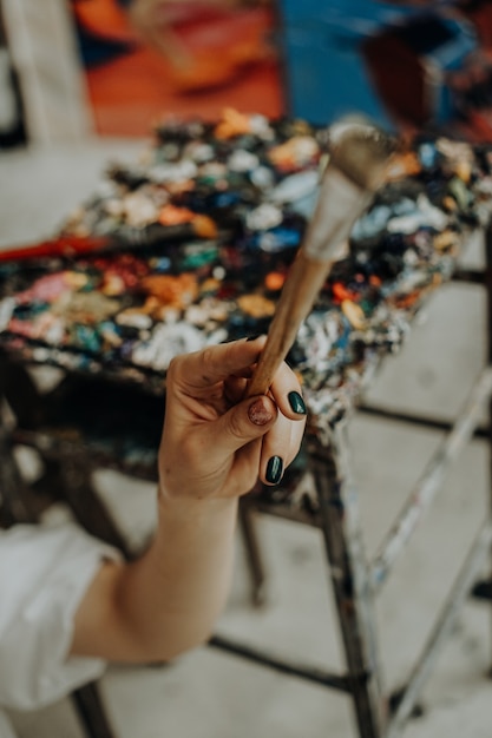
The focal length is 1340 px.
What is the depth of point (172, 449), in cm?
79.3
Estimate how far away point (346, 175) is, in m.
0.58
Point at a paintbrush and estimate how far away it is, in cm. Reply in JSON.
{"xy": [325, 234], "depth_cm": 58.5}
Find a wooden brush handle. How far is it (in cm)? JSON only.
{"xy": [288, 317], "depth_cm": 62.4}
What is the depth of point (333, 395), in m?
0.88
